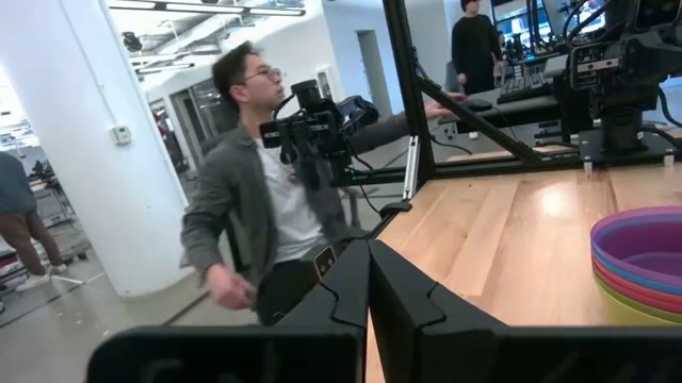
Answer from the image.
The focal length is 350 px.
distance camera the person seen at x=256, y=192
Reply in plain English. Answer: 33.7 inches, roughly.
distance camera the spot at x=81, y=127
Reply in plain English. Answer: 87.8 inches, roughly.
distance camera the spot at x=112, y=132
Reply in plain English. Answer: 90.5 inches, roughly.
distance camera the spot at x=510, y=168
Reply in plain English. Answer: 28.6 inches, roughly.
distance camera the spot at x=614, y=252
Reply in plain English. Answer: 11.9 inches, roughly.
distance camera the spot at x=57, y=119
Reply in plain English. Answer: 86.0 inches, roughly.
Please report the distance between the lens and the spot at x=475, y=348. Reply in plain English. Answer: About 1.7 inches.
